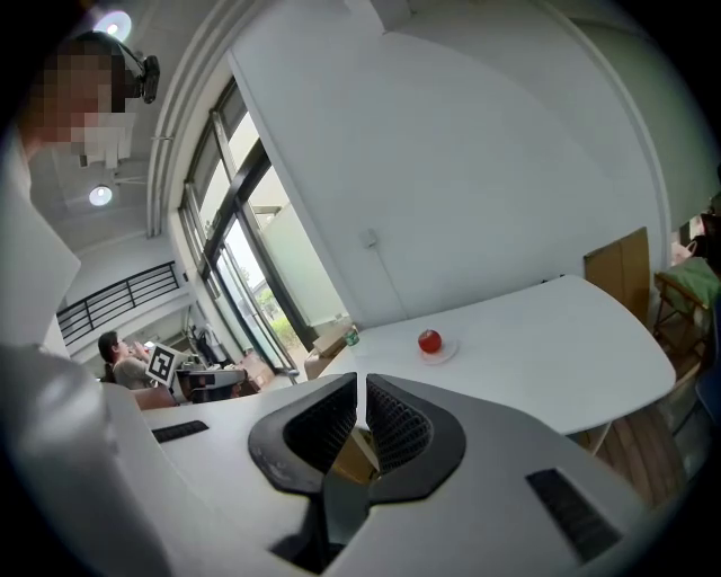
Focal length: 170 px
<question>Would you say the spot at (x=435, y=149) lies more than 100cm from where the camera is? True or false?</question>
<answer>False</answer>
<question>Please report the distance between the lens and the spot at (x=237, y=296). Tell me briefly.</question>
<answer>Approximately 239cm.</answer>
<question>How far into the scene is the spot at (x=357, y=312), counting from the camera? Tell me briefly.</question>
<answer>That's 110cm.</answer>
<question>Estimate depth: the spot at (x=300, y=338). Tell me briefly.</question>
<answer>186cm.</answer>
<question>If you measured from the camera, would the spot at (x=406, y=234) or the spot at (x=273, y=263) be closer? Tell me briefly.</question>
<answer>The spot at (x=406, y=234).</answer>
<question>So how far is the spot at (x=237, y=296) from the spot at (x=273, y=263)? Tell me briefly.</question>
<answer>Just about 129cm.</answer>
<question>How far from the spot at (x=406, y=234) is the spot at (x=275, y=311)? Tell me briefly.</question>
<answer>Estimated: 193cm.</answer>
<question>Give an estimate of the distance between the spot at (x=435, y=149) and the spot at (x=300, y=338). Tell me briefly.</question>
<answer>Estimated: 203cm.</answer>
